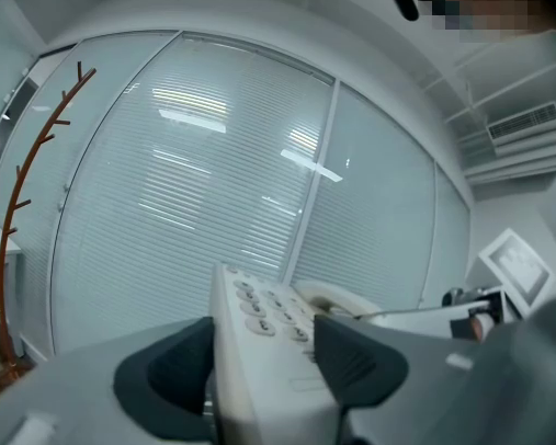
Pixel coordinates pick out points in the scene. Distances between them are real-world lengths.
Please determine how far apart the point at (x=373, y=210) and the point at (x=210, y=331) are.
1083 mm
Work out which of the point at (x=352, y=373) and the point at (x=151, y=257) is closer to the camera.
the point at (x=352, y=373)
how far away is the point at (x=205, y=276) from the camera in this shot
597 mm
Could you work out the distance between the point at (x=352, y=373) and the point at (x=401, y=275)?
1322 mm
